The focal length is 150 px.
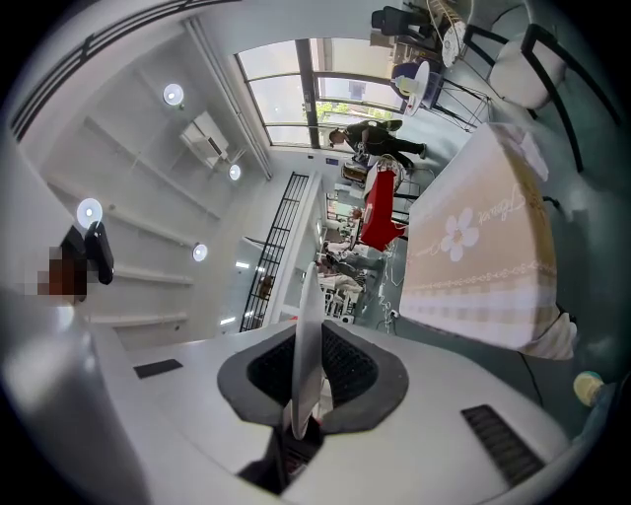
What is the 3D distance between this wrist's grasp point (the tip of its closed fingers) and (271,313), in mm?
5126

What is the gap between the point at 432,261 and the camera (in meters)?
0.505

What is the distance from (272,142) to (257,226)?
334.7cm

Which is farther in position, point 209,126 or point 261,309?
point 261,309

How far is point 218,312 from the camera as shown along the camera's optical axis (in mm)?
5079

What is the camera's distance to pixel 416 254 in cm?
64.3

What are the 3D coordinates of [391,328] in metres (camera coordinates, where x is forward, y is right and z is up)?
(1.831, 1.044, -1.148)

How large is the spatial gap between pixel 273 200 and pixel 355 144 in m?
4.536

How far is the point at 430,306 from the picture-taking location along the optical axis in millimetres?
446

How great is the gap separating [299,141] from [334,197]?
9.981 feet

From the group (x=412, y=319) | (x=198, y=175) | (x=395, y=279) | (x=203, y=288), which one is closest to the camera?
(x=412, y=319)

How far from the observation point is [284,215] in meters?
5.591

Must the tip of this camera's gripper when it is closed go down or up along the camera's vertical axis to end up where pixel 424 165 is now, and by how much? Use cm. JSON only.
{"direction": "up", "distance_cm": 130.9}

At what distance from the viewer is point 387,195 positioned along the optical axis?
60.91 inches

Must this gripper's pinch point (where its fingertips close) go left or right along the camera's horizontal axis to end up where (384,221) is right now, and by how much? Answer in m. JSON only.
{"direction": "right", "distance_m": 0.696}

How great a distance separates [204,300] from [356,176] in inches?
289.34

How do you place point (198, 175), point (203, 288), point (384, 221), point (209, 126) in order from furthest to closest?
point (203, 288), point (198, 175), point (209, 126), point (384, 221)

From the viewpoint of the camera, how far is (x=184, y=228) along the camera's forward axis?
13.377 ft

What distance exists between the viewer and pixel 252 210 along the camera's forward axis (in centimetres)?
578.3

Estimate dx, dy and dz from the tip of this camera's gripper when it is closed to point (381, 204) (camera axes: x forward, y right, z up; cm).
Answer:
(142.8, 70.0, 52.7)

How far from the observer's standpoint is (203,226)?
4.811m

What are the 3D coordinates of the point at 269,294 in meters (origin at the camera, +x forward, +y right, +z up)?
(5.053, -1.723, -1.666)

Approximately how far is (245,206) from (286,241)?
251.5 centimetres

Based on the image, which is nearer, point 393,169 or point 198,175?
point 393,169

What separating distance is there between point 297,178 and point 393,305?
5.740 meters

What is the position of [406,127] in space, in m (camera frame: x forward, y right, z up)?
(2.638, 2.091, 2.831)

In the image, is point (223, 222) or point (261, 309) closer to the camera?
point (261, 309)
